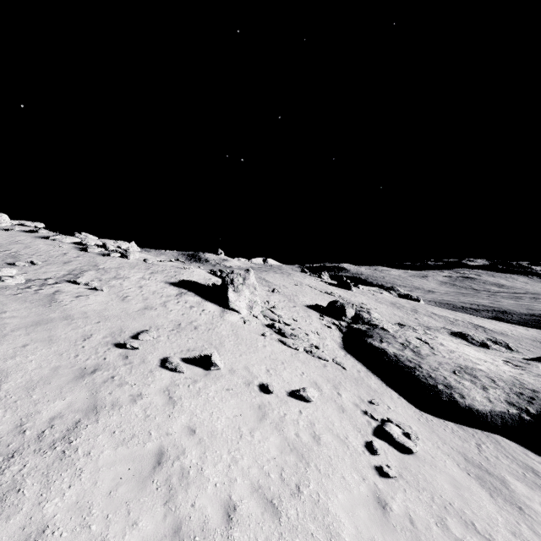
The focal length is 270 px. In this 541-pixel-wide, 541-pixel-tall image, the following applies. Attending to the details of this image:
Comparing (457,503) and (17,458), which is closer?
(17,458)

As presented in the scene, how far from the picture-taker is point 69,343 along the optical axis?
400 inches

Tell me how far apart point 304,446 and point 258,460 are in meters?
1.86

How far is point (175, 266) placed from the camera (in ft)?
82.5

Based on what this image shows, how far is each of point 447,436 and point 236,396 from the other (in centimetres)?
1009

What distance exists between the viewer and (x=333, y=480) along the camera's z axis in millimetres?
7648

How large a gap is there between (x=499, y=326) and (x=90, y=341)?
2478 inches

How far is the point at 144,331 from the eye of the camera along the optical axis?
485 inches

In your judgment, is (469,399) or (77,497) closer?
(77,497)

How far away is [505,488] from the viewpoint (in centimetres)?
966

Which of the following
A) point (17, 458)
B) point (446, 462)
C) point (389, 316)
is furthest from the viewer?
point (389, 316)

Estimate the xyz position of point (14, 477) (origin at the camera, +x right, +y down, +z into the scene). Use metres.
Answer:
(-5.05, 4.08, 5.34)

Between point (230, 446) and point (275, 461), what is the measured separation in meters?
1.33

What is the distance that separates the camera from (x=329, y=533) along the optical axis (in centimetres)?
610

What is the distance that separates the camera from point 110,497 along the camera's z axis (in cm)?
545

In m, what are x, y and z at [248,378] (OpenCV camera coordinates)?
(-0.96, 4.62, 11.59)

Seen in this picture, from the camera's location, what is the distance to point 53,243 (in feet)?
69.1

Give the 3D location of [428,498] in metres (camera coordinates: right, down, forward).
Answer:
(4.74, 6.81, 8.09)

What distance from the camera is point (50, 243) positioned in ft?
68.4

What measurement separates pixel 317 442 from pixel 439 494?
3.92m

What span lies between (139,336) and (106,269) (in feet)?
33.2

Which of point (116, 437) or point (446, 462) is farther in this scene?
point (446, 462)

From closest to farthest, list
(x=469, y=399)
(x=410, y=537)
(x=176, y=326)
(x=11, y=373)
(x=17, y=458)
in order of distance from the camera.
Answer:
(x=17, y=458), (x=410, y=537), (x=11, y=373), (x=176, y=326), (x=469, y=399)
